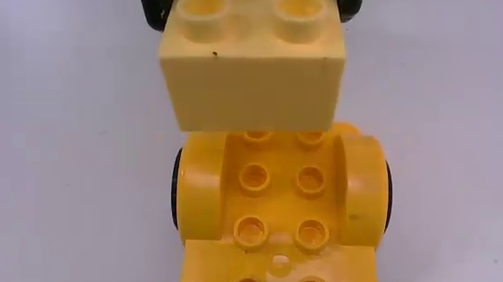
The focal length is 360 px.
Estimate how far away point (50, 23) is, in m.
0.153
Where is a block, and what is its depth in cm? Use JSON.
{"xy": [251, 90], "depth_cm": 6.8}
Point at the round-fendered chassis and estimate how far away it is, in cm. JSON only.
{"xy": [199, 266], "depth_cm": 9.2}
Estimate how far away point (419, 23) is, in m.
0.178
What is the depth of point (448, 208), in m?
0.131
